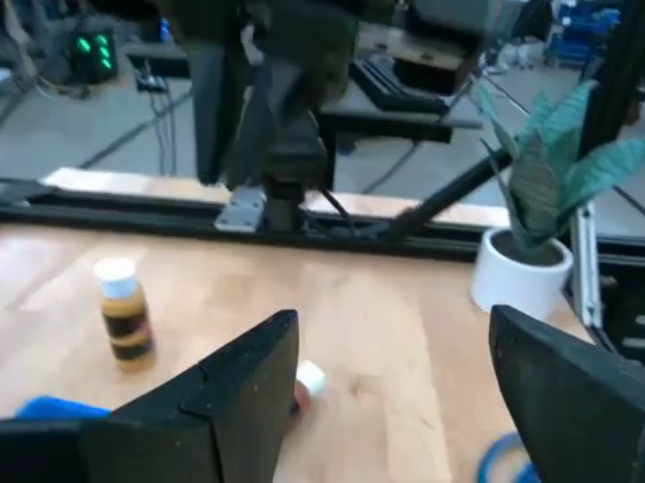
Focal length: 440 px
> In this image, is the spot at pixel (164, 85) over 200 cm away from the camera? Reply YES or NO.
NO
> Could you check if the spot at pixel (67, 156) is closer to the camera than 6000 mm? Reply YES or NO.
YES
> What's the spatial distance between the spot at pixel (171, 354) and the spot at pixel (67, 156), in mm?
~2913 mm
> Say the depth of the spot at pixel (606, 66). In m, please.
Its depth is about 0.436 m.
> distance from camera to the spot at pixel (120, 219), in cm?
Depth: 57.8 cm.
